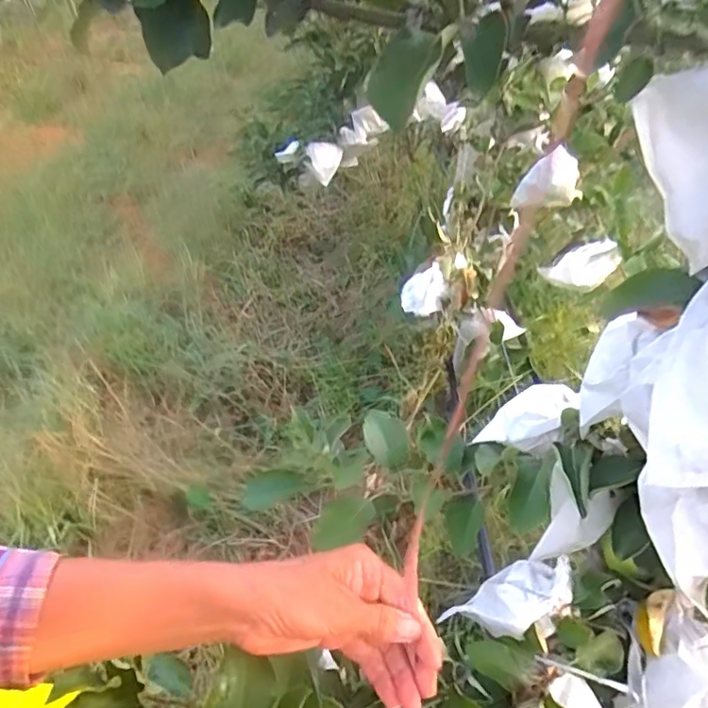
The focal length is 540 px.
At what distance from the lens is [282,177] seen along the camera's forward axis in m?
1.829

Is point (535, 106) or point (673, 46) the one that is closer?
point (673, 46)

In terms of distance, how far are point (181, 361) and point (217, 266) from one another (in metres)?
0.558

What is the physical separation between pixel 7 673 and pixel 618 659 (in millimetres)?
472

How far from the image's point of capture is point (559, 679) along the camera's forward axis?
19.18 inches

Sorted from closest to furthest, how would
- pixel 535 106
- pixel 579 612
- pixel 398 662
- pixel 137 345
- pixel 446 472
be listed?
pixel 398 662 → pixel 579 612 → pixel 446 472 → pixel 535 106 → pixel 137 345

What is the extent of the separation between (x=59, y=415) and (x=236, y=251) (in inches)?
40.19

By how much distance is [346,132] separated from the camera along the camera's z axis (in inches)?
70.86

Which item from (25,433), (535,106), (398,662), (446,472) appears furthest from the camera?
(25,433)

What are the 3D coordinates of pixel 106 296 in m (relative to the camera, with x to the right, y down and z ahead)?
(-0.783, -0.180, 1.717)

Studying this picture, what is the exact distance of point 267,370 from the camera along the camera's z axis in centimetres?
175.1

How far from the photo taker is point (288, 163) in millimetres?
1753

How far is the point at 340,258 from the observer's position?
8.246 feet

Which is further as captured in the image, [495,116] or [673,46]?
[495,116]

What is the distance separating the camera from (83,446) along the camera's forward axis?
1.312 m

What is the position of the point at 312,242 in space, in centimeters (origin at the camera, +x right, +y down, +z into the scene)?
(-19.5, -53.2, 258.4)

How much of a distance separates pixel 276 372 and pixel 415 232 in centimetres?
76.5

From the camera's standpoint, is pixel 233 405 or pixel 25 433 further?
pixel 233 405

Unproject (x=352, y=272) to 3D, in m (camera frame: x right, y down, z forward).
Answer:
(-0.006, -0.339, 2.255)

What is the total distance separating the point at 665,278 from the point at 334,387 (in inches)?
51.99

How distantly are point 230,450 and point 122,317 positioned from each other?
0.528 metres

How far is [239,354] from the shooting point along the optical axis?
1.750 meters

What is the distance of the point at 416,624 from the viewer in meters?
0.357
